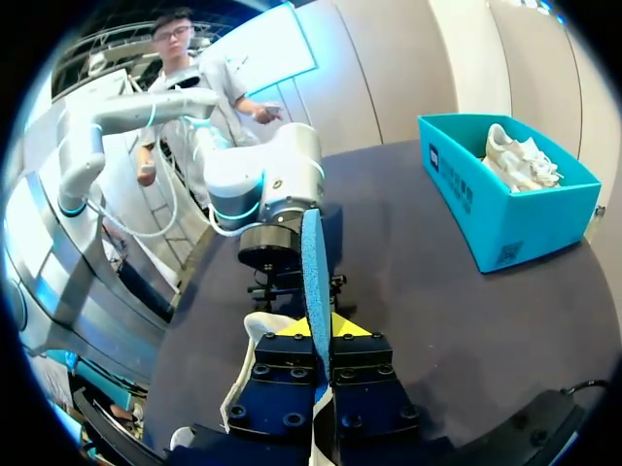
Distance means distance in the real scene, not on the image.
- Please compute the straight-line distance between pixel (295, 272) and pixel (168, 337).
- 395 mm
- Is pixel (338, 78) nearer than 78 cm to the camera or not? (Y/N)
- N
